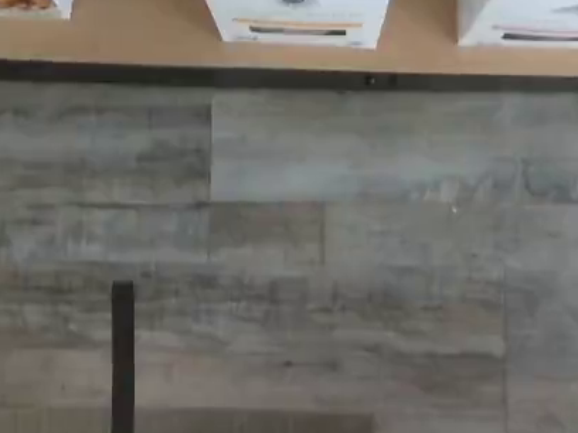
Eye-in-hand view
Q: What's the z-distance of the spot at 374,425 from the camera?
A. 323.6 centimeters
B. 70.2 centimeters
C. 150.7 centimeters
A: B
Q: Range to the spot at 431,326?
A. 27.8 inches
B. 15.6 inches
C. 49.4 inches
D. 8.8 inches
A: A
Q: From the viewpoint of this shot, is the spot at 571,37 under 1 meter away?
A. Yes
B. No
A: A
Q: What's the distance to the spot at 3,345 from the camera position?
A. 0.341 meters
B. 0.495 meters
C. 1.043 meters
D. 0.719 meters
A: D
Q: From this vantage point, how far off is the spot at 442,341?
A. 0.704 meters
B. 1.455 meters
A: A
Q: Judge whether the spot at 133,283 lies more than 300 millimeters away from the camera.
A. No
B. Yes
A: B
